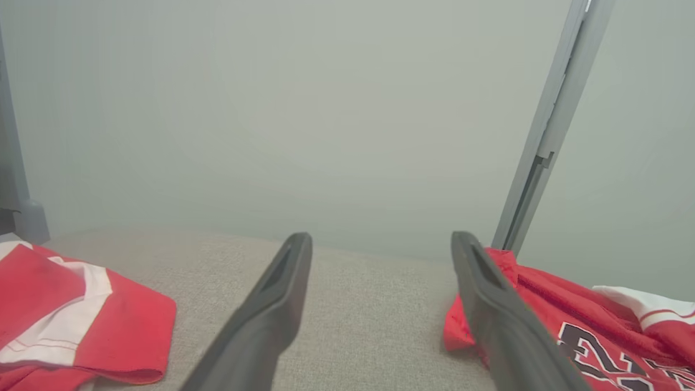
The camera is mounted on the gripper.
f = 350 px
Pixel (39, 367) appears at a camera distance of 210mm.
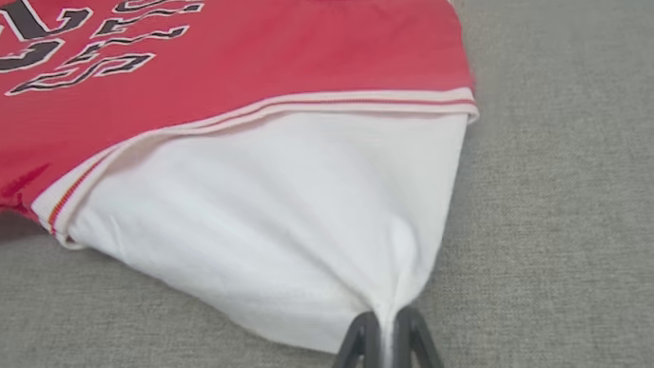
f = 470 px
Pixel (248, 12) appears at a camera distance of 247mm.
